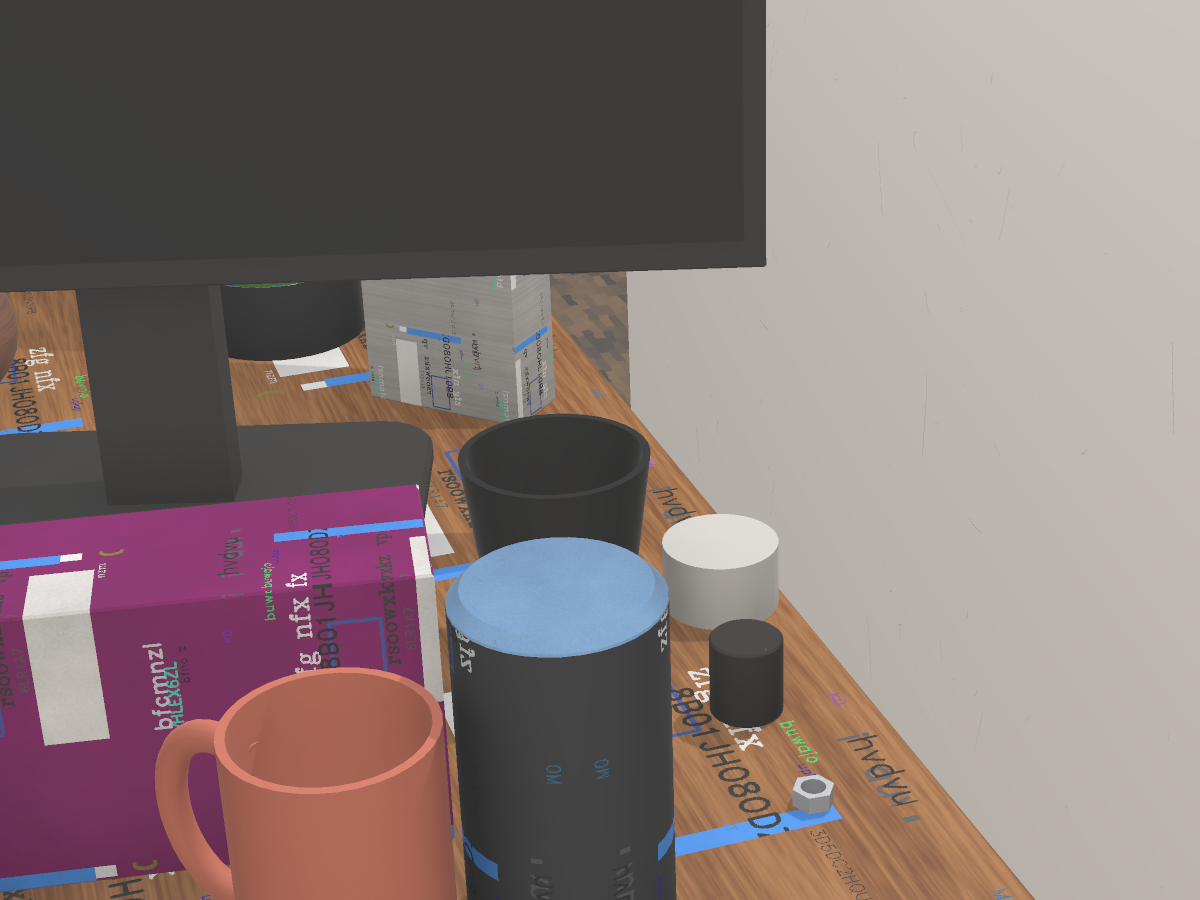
<question>Work out how far the cap seen at <720, 570> is from the camera's viewpoint. Round it.</question>
<answer>83 cm.</answer>
<question>How far are the cap seen at <720, 570> and the can seen at <563, 723> from each other? Round it.</question>
<answer>23 cm.</answer>
<question>Using depth, how far is the surface at <723, 69> from the mug seen at <321, 826>? Round it.</question>
<answer>38 cm.</answer>
<question>How far away does the mug seen at <321, 826> sit from the point where this was shot? Round it.</question>
<answer>59 cm.</answer>
<question>Camera distance of the nut seen at <813, 794>? Round it.</question>
<answer>73 cm.</answer>
